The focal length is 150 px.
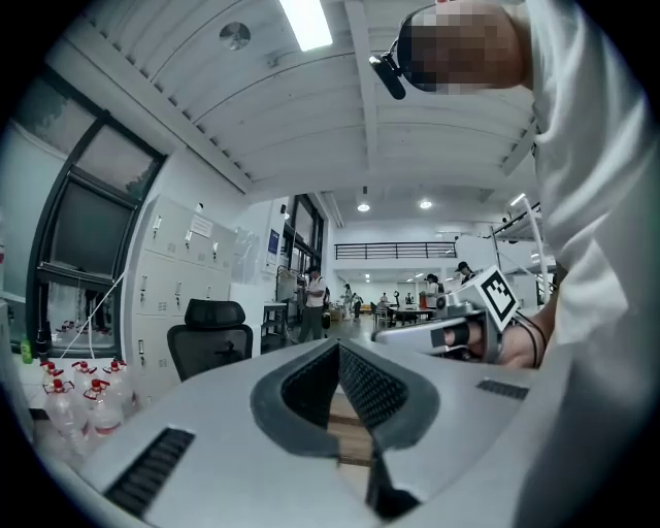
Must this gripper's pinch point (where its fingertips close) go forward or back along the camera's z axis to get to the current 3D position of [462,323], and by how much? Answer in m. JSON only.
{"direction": "forward", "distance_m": 0.027}

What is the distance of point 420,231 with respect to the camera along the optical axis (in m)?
5.645

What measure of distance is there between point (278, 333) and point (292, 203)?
11.766 feet

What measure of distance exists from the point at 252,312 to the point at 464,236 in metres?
8.155

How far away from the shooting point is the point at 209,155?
139.2cm

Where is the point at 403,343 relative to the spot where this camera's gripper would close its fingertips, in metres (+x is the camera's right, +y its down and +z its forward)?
(0.066, 0.030, 0.034)

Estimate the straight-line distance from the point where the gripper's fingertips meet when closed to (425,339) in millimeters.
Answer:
96

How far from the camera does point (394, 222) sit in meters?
5.930

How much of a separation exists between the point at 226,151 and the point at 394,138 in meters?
2.081

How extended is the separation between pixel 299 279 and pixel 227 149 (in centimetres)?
282.7

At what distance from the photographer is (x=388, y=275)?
19.380 ft

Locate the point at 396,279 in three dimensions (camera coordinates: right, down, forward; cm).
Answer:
(248.8, 63.7, 586.2)

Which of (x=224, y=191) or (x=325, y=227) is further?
(x=325, y=227)

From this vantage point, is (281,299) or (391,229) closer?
(281,299)

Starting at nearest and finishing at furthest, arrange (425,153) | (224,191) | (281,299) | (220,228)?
1. (220,228)
2. (425,153)
3. (224,191)
4. (281,299)

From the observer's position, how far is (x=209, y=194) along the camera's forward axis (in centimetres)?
158.1

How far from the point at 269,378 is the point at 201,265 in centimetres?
158.8

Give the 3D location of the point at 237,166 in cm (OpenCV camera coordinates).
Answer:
(-137.7, -140.8, 182.8)

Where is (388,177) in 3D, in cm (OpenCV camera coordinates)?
(68.1, -106.8, 173.0)

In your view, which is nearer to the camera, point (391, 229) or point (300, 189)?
point (300, 189)

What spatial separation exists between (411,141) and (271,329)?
369.5 centimetres

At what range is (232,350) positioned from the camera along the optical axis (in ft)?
2.147

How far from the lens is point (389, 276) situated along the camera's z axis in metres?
5.906

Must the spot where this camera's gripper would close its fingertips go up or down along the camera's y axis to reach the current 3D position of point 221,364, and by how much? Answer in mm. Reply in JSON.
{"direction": "down", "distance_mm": 417}

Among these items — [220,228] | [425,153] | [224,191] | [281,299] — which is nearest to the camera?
[220,228]

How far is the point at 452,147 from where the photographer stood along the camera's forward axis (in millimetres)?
1334

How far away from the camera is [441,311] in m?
0.199
